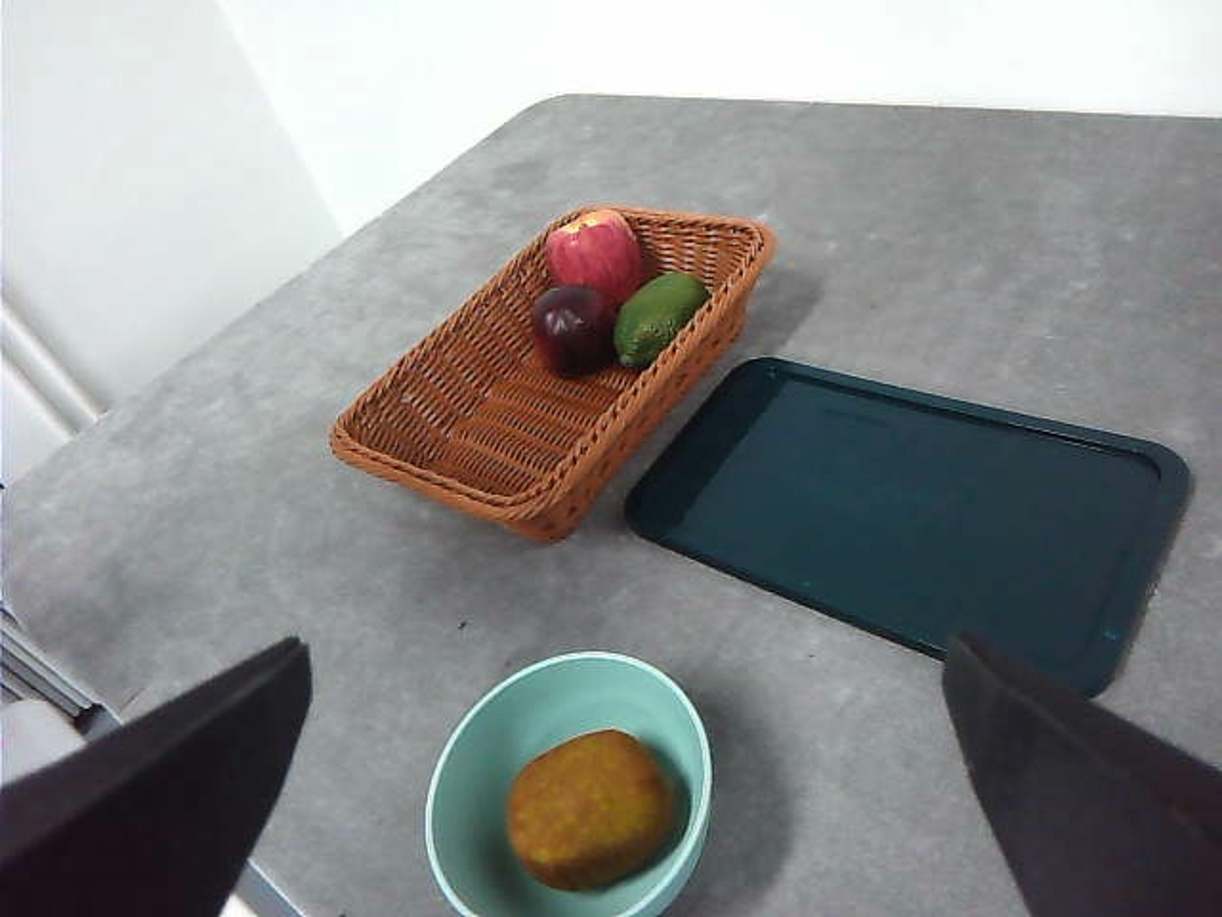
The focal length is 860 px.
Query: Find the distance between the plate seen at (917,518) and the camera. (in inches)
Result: 18.0 inches
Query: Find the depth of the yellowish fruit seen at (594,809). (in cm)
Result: 34.5 centimeters
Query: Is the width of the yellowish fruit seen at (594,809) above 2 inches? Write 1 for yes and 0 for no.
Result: 1
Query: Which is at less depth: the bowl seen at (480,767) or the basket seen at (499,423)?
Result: the bowl
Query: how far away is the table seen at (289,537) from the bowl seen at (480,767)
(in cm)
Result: 27.6 centimeters
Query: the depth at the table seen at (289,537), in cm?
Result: 58.3 centimeters
